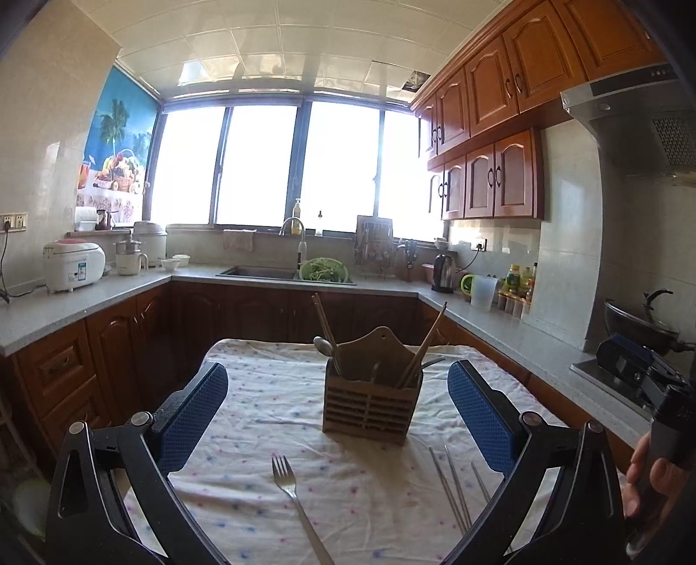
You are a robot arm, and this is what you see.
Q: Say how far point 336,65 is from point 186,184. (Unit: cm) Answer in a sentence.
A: The distance of point 336,65 from point 186,184 is about 153 centimeters.
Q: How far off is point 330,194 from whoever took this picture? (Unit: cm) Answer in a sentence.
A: Point 330,194 has a depth from the camera of 206 centimeters.
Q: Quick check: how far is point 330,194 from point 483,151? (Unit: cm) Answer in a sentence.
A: The straight-line distance between point 330,194 and point 483,151 is 122 centimeters.
